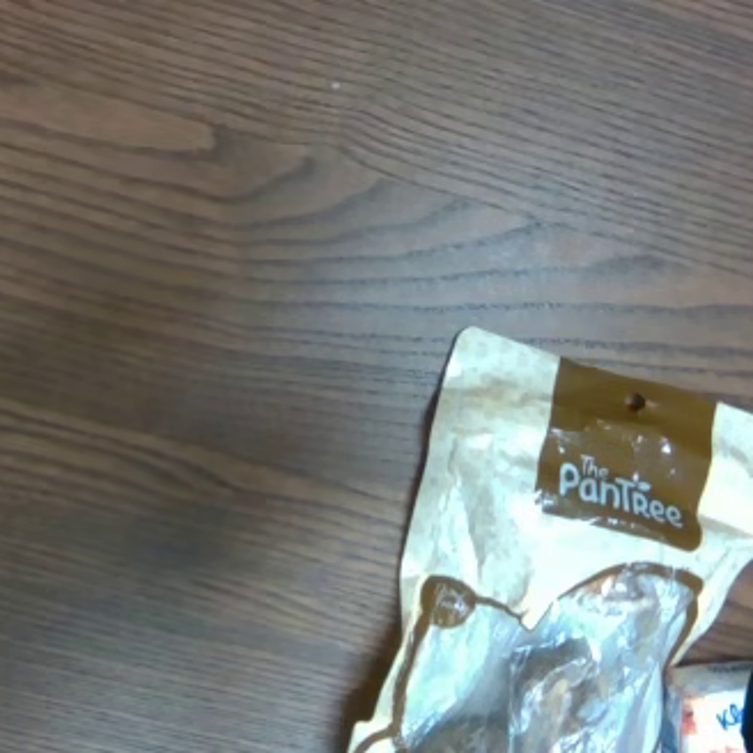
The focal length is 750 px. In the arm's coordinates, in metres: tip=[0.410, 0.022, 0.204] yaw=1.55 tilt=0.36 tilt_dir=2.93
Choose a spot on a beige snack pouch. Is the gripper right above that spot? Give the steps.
Beige snack pouch: at (607, 492)
Going straight down, the gripper lands at: (304, 446)
Gap right in the image ≈ 0.116 m
Gap up in the image ≈ -0.014 m
Image right, in the arm's axes = (cos(yaw), sin(yaw)) = (cos(1.55), sin(1.55)) = (0.021, 1.000)
Image up, in the arm's axes = (-sin(yaw), cos(yaw)) = (-1.000, 0.021)
Move = gap right × image right + gap up × image up = 0.116 × (0.021, 1.000) + (-0.014) × (-1.000, 0.021) = (0.016, 0.116) m
Goal = tip + move = (0.410, 0.022) + (0.016, 0.116) = (0.426, 0.138) m
Distance to move = √(0.016² + 0.116²) = 0.117 m
Lined up (within 0.02 m)? 0.117 ≥ 0.02, so no
